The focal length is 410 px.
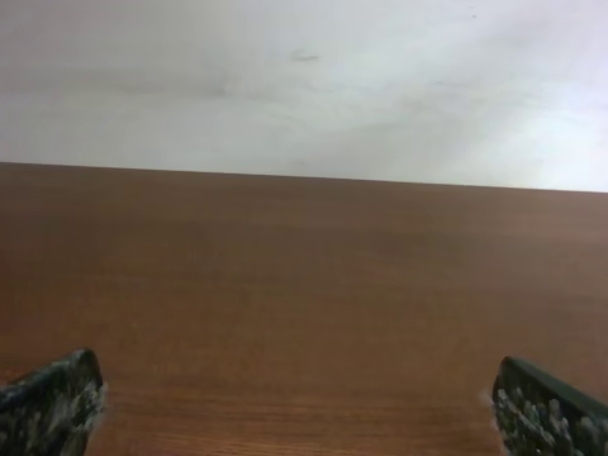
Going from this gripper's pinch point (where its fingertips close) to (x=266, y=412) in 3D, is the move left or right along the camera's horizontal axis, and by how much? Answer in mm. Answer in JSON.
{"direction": "left", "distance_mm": 25}

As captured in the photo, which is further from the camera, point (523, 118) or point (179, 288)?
point (523, 118)

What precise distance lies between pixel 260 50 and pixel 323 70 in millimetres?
89

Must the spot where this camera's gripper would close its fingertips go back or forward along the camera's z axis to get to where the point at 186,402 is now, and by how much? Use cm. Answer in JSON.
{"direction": "forward", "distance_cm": 19.2}

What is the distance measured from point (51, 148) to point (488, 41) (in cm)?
66.1

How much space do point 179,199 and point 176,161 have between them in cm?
10.9

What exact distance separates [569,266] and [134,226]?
1.632ft

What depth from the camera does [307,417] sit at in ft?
0.913

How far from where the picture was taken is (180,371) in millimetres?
310

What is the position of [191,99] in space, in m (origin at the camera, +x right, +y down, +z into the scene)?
(-0.162, -0.185, 0.593)

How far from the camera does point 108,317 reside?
359mm

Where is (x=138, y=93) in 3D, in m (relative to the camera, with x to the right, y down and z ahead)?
(-0.240, -0.196, 0.596)

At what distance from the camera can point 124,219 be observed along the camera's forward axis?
0.513m

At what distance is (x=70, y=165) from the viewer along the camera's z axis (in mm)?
663

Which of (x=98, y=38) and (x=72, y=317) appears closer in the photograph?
(x=72, y=317)

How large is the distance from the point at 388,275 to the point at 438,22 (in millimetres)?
335

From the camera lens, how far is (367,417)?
27.9 centimetres

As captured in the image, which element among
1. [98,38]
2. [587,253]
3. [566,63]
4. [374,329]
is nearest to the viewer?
[374,329]

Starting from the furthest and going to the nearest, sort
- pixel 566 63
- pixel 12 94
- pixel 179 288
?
pixel 12 94 > pixel 566 63 > pixel 179 288

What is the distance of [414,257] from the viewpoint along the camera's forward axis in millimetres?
451

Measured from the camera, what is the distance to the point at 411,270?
42.9 centimetres

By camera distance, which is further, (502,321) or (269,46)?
(269,46)

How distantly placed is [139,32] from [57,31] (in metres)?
0.117

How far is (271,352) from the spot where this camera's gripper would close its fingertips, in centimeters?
24.3

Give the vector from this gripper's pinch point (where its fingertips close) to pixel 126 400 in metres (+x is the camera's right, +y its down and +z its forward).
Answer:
(-0.124, 0.087, 0.191)

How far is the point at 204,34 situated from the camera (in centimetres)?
54.9

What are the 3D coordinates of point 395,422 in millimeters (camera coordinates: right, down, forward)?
(62, 131, 276)
